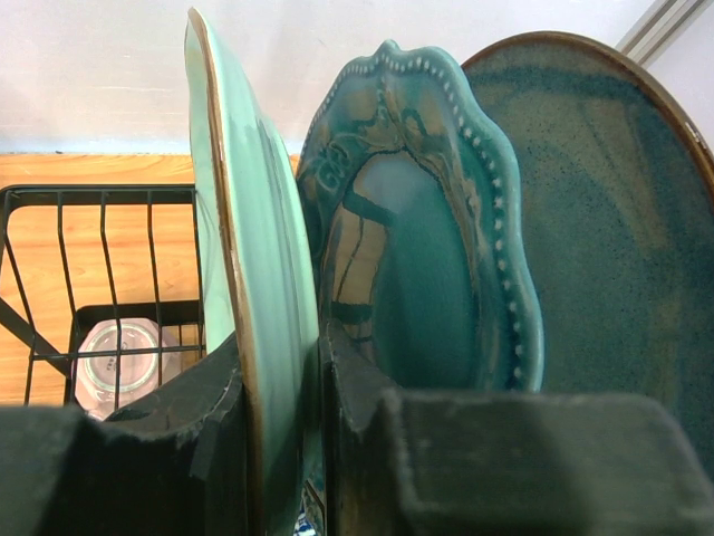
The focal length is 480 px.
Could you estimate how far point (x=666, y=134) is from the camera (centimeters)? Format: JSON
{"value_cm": 12.7}
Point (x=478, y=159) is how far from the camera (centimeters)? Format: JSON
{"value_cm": 11.7}
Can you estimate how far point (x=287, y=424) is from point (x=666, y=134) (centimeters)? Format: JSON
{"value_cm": 11.7}
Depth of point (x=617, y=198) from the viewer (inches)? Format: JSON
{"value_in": 5.6}
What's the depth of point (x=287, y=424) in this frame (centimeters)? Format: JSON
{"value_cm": 10.5}
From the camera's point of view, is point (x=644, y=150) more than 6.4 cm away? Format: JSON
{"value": true}
